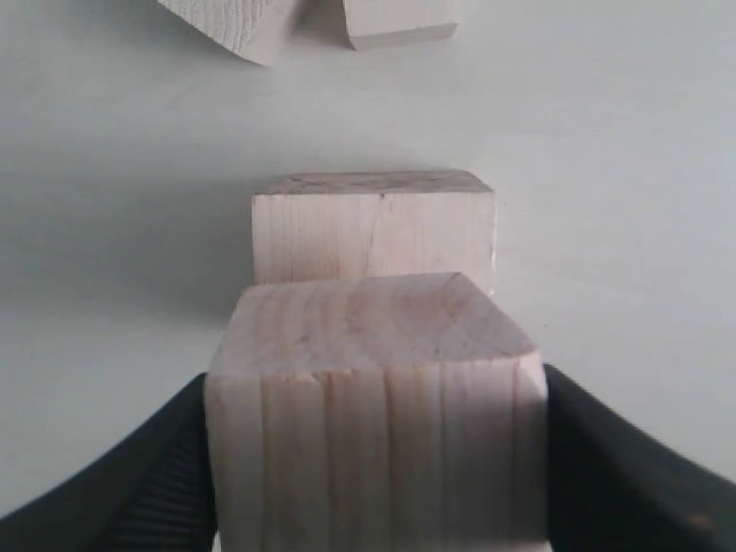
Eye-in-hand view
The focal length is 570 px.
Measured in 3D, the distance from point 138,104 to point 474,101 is 15.1 centimeters.
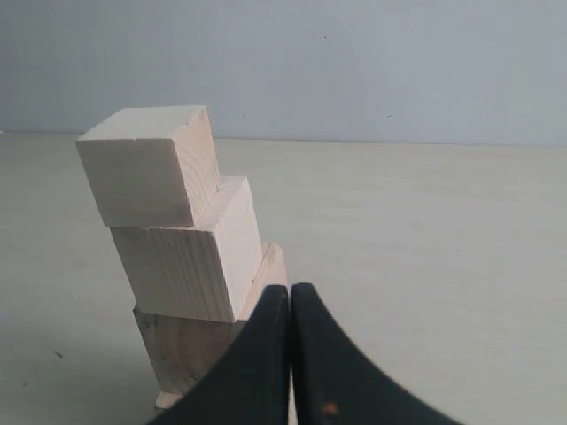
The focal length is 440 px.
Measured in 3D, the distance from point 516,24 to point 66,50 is 71.0 centimeters.
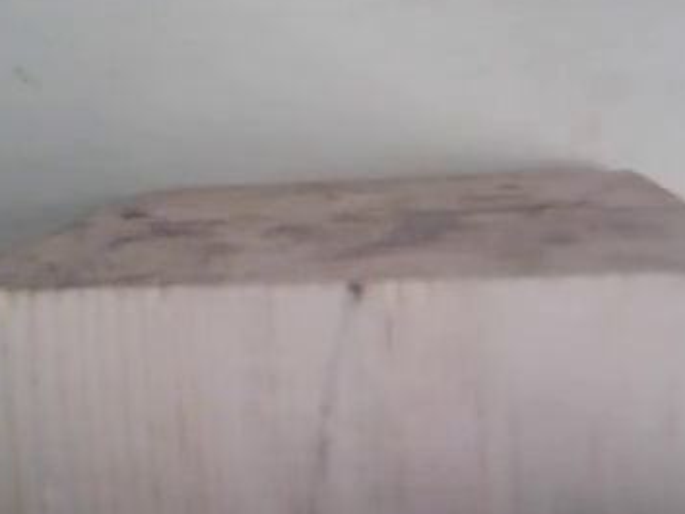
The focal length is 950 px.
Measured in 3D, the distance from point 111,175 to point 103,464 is 9.9 centimeters.
